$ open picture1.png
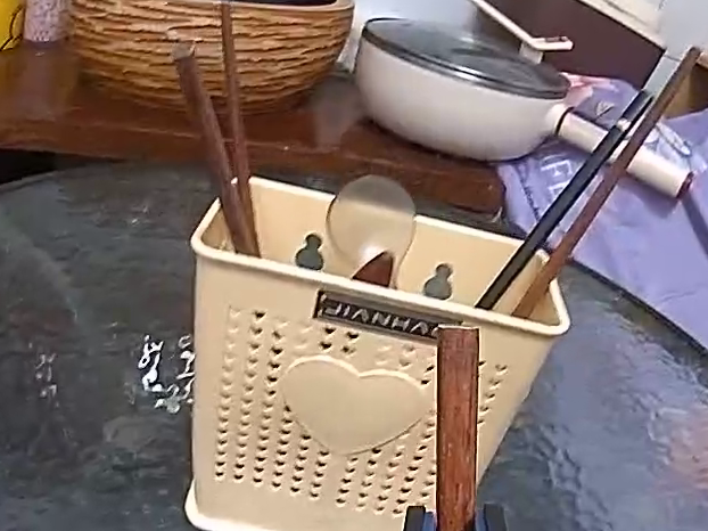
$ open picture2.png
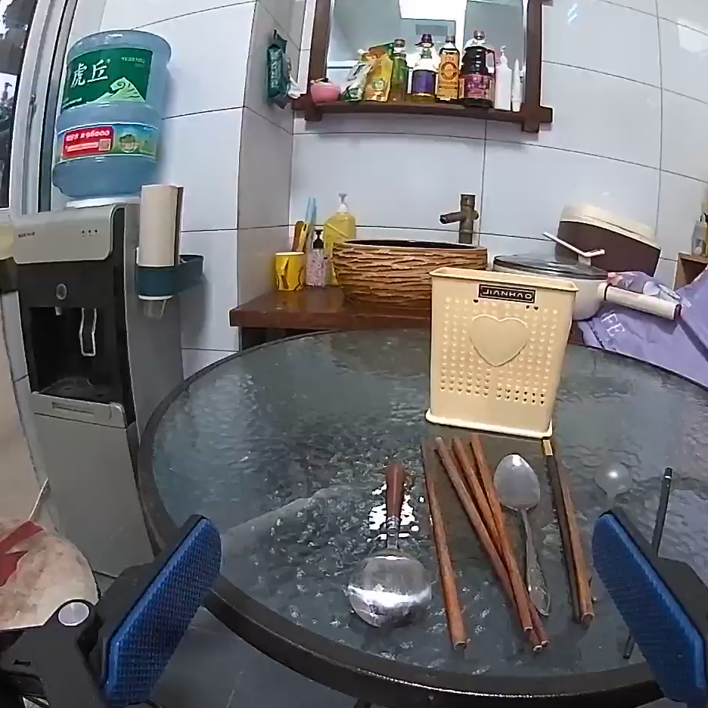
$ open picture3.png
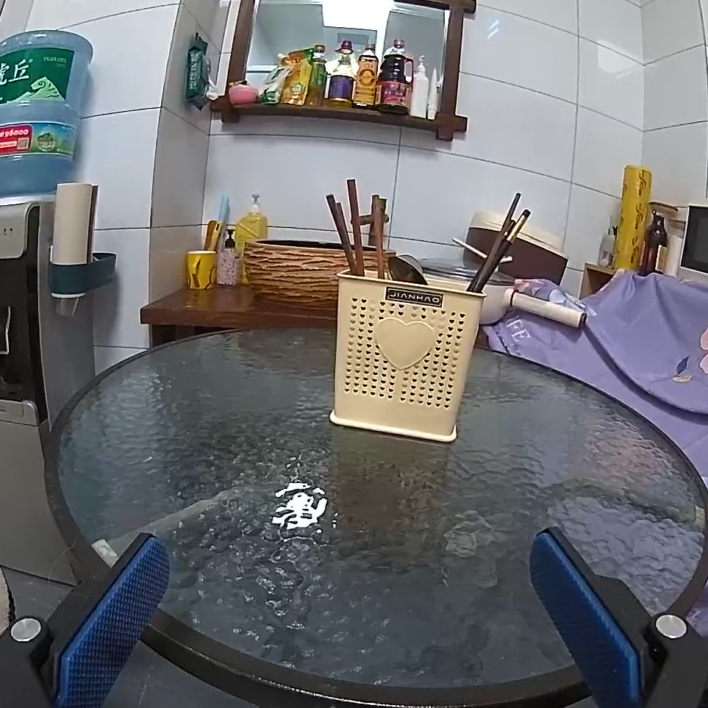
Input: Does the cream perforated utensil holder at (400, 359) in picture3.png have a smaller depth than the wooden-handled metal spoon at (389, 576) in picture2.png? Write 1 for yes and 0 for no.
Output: 0
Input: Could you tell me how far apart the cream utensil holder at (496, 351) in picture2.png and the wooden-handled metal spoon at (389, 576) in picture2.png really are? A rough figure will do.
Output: roughly 26 centimeters
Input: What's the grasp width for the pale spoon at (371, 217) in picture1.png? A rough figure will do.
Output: roughly 3 centimeters
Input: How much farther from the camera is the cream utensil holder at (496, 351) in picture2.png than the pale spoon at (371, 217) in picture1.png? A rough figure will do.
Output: 17 centimeters
